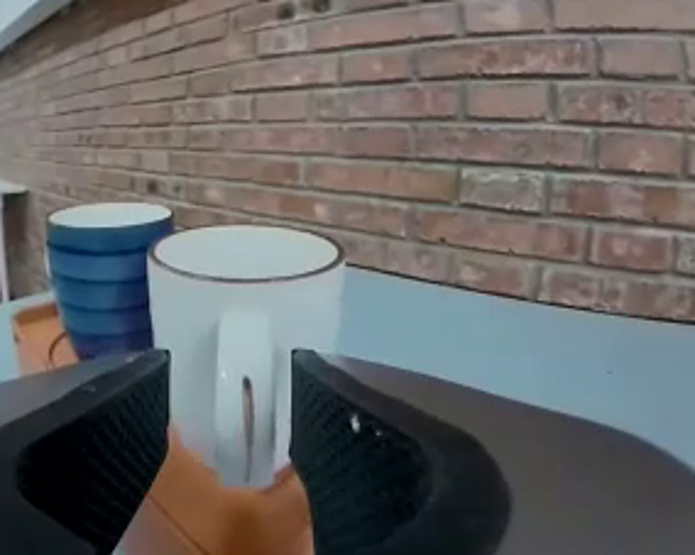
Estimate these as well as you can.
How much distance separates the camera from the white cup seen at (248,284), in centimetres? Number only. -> 11.0
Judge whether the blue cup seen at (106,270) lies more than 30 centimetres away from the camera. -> No
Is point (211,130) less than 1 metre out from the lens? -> Yes
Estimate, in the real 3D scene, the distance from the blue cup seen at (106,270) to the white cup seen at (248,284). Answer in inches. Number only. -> 4.0
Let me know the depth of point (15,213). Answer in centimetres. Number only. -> 125.1
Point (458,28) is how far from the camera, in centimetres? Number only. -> 45.2
